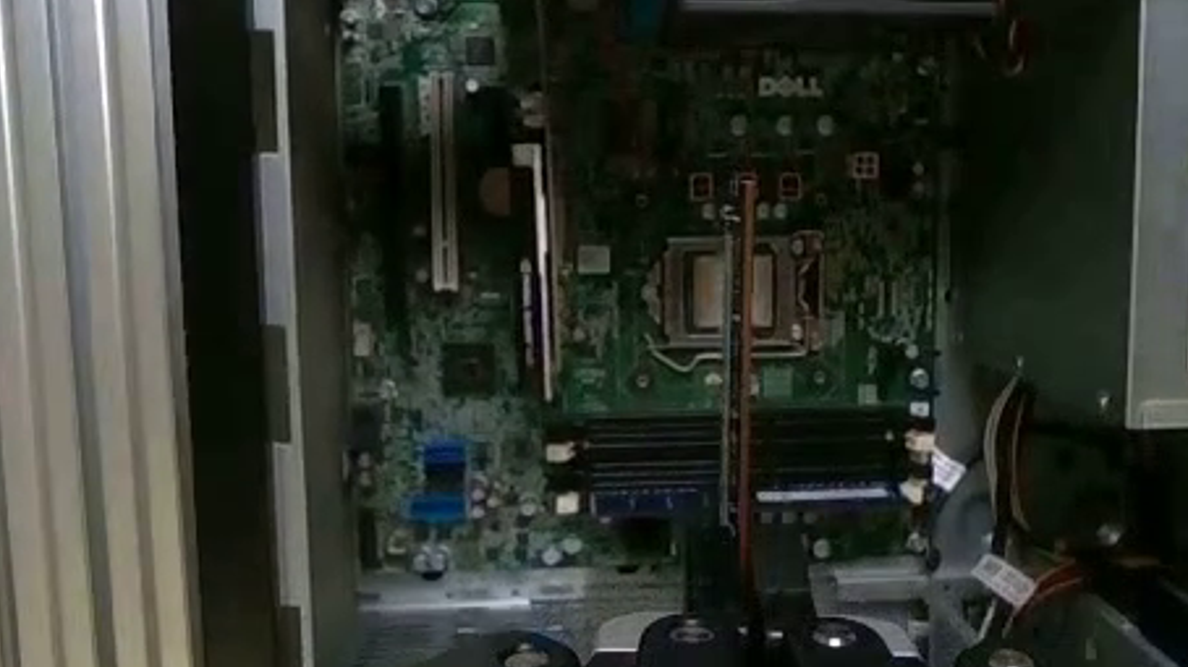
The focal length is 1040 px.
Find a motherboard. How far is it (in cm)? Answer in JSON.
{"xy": [548, 168], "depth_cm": 35.2}
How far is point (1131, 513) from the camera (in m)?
0.466
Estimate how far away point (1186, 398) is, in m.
0.301
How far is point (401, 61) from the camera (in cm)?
41.1
